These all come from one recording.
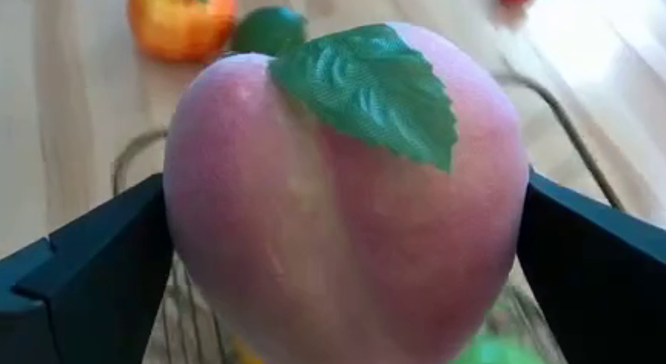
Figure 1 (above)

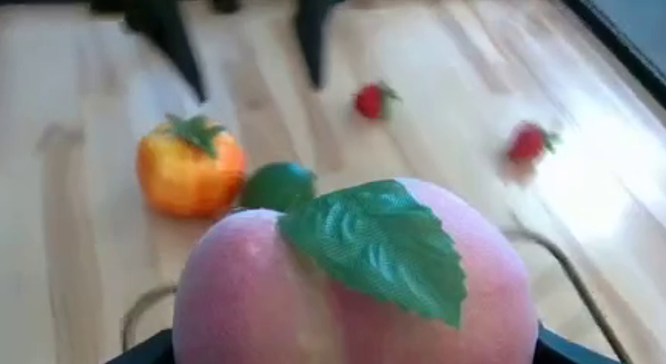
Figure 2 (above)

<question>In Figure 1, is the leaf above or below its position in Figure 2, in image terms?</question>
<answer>above</answer>
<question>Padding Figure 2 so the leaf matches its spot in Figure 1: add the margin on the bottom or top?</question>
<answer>bottom</answer>
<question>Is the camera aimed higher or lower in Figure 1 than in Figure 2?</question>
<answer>lower</answer>
